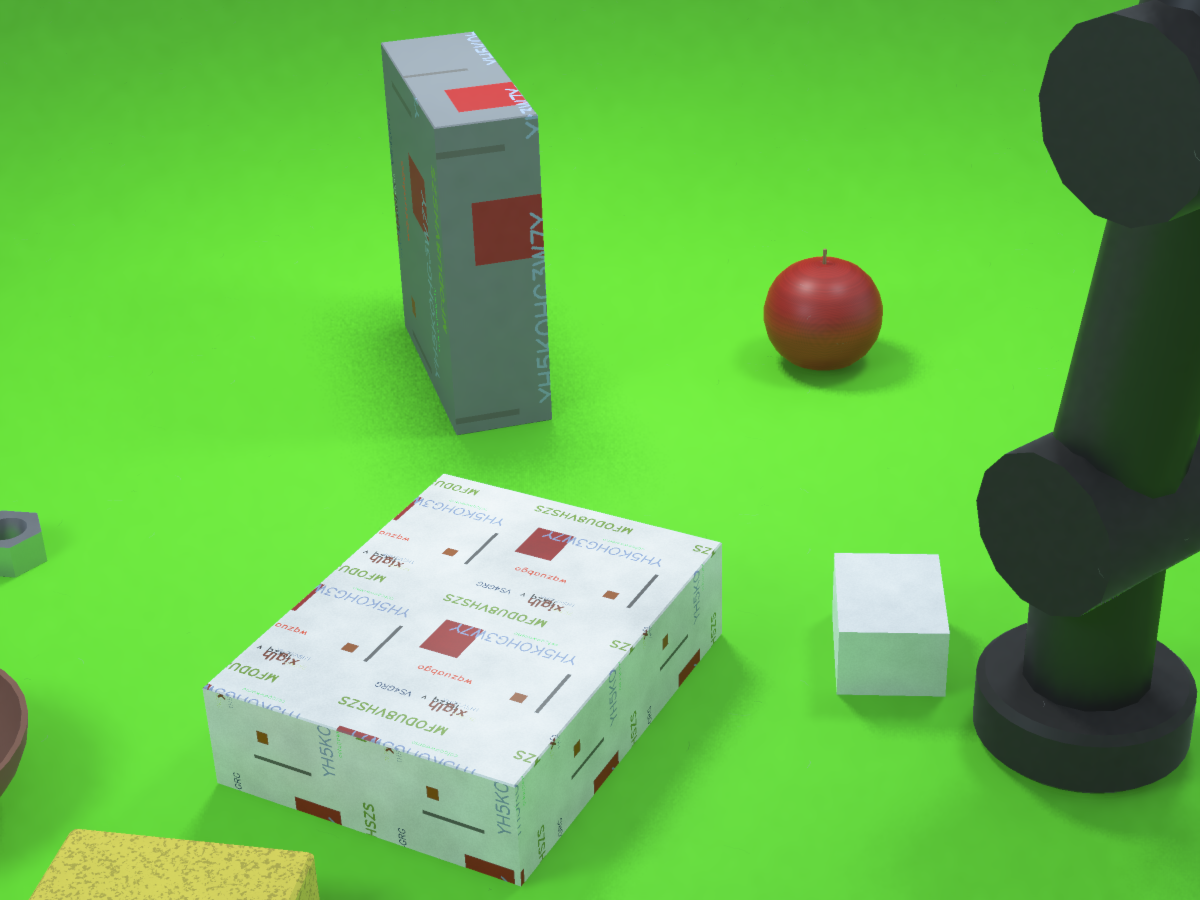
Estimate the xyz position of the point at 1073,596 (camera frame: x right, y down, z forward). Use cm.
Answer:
(21.5, 6.6, 90.8)

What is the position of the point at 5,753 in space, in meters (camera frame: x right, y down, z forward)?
(-0.290, 0.148, 0.978)

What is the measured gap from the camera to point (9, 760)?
931 mm

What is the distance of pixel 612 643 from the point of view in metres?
0.975

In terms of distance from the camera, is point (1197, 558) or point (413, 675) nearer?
point (413, 675)

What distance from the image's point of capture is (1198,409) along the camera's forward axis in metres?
0.873

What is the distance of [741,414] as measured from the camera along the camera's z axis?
1.293 meters

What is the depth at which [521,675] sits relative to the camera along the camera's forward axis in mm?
954

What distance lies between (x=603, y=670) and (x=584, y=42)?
1114 millimetres

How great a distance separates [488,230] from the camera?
1.216 metres

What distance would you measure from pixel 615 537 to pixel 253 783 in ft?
0.749

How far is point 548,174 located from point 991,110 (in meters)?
0.405

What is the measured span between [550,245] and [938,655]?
617 mm

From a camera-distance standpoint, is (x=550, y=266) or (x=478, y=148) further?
(x=550, y=266)

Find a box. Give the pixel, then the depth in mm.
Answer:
(469, 229), 1212 mm

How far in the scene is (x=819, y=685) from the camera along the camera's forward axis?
3.407ft

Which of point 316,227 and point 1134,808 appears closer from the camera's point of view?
point 1134,808

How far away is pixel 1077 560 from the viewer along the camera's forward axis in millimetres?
898
